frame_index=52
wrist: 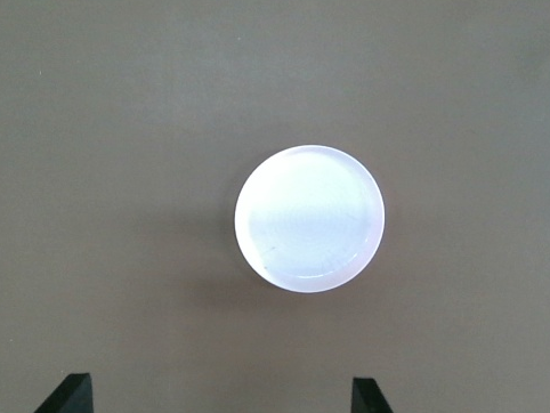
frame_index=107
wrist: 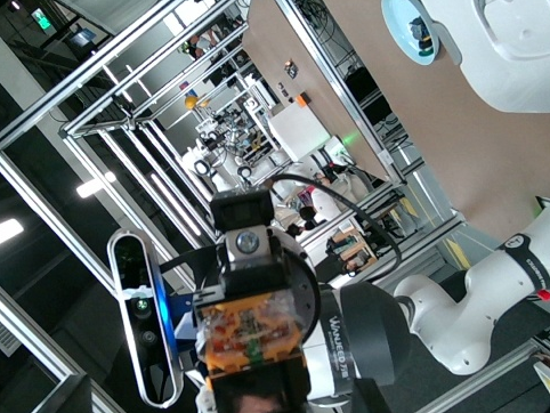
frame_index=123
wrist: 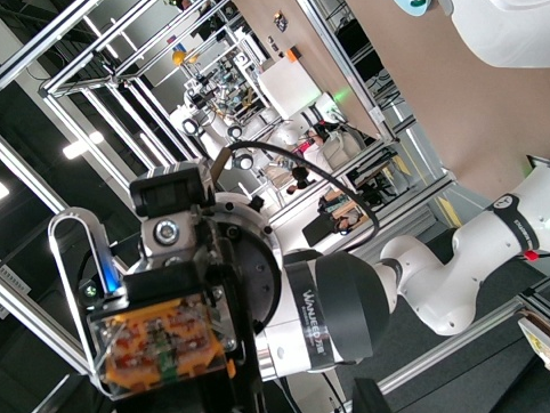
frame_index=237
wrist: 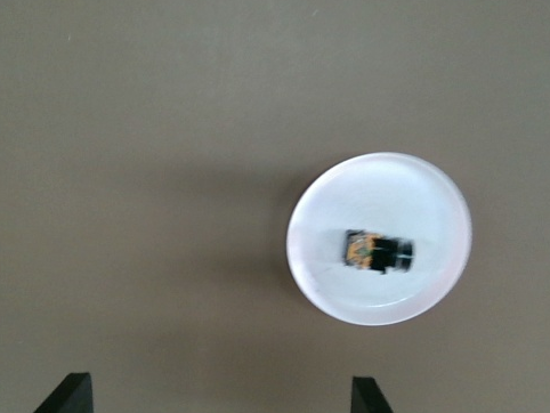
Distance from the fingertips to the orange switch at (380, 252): thirty-one centimetres.
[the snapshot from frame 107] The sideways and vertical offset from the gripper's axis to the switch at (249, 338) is one centimetre to the right and two centimetres up.
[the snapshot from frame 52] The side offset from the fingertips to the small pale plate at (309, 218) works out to eight centimetres to the right.
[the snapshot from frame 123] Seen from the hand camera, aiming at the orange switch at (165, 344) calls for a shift up.
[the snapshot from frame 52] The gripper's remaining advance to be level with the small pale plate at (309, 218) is forty centimetres.
